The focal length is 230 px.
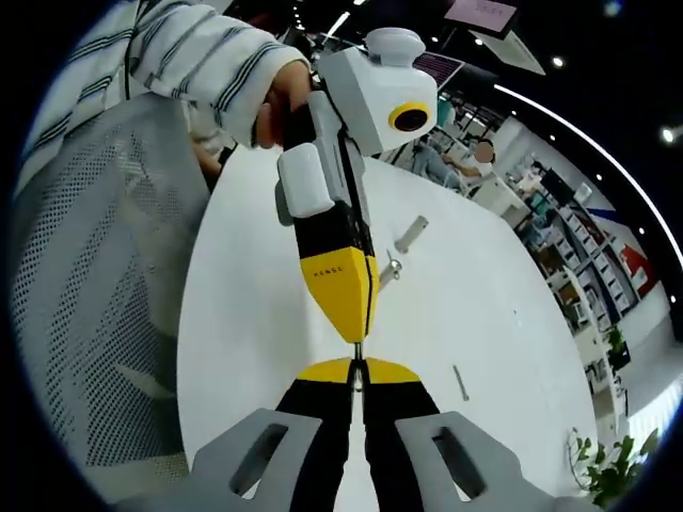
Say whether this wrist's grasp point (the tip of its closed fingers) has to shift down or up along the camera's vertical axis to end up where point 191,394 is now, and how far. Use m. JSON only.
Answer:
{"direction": "down", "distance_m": 0.043}

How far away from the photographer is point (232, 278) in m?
0.201

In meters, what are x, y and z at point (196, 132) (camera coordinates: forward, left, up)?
(0.492, 0.481, 0.392)

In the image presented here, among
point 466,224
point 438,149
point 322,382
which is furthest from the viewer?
point 438,149

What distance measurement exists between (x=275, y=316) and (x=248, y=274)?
53 mm

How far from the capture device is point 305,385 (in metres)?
0.077

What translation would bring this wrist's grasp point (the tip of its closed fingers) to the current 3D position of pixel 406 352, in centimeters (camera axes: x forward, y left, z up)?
(10.9, -5.6, -4.3)

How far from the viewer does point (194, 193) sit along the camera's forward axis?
0.734 ft

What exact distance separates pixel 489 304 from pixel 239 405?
17.00 inches

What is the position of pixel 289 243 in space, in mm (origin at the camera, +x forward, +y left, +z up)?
(263, 75, 19)

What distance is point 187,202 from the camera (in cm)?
21.0

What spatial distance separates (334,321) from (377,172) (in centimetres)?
49.9

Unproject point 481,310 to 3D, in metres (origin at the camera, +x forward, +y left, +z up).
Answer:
(0.352, -0.232, -0.092)

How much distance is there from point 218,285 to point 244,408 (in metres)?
0.116

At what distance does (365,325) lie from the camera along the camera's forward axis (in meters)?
0.102

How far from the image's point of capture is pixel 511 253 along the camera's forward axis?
661 millimetres

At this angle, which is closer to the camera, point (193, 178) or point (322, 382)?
point (322, 382)

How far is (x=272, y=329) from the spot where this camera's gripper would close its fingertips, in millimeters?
100

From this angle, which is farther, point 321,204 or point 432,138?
point 432,138

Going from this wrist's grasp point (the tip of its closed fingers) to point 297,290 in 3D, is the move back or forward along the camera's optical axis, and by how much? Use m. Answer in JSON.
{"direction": "forward", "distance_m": 0.102}

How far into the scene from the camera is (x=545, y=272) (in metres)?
3.354

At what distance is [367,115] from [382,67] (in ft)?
0.107

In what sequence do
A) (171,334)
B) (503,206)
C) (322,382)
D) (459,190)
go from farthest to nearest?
(503,206)
(459,190)
(171,334)
(322,382)

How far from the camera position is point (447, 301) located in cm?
32.5

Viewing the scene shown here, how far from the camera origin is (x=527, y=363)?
0.322 meters

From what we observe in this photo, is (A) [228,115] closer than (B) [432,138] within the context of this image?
Yes

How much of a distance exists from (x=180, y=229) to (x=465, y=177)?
7.967 feet
